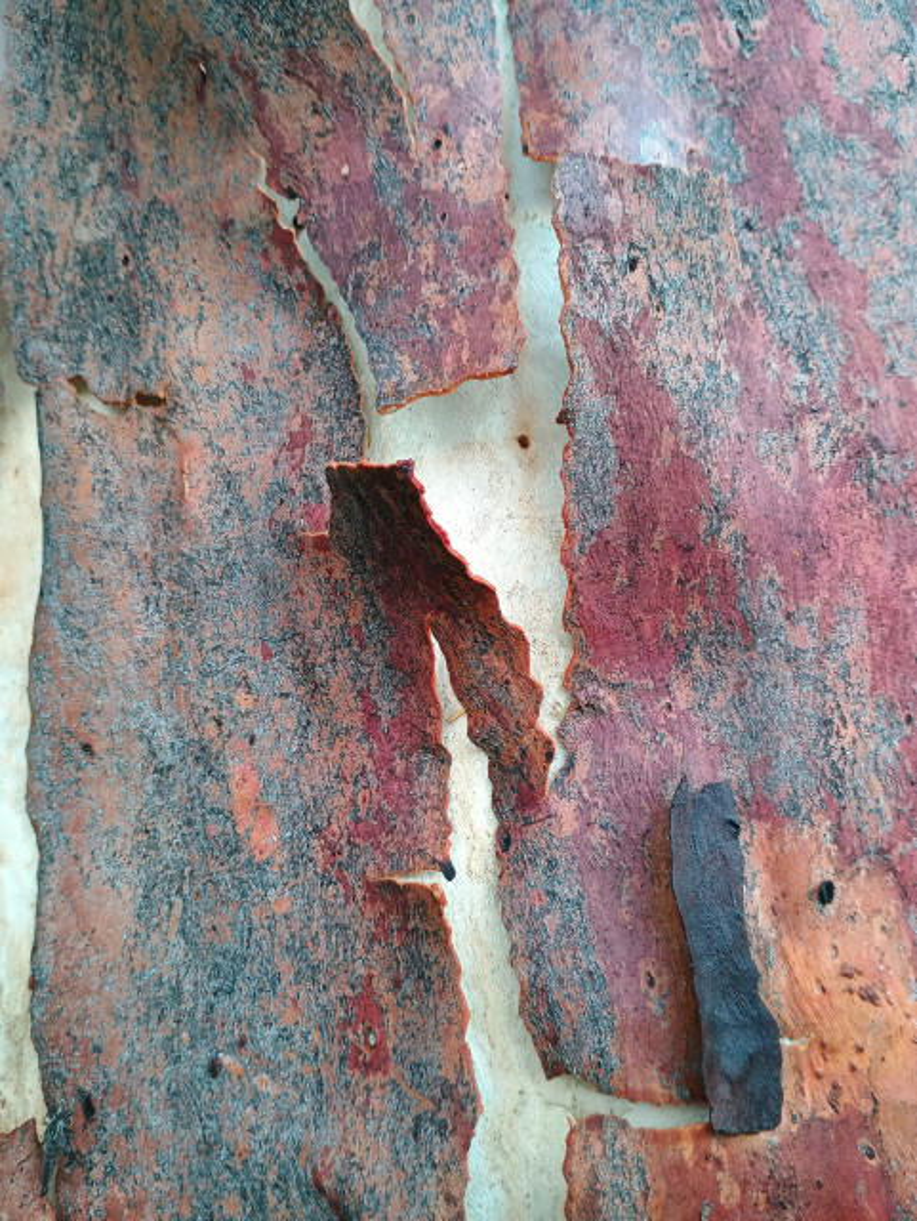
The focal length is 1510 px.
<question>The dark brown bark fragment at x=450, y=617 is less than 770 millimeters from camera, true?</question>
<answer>yes</answer>
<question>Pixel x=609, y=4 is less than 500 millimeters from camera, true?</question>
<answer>yes</answer>
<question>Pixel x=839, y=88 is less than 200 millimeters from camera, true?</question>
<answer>no</answer>
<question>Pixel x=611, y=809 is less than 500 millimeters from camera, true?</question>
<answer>yes</answer>
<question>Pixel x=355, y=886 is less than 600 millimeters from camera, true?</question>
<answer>yes</answer>
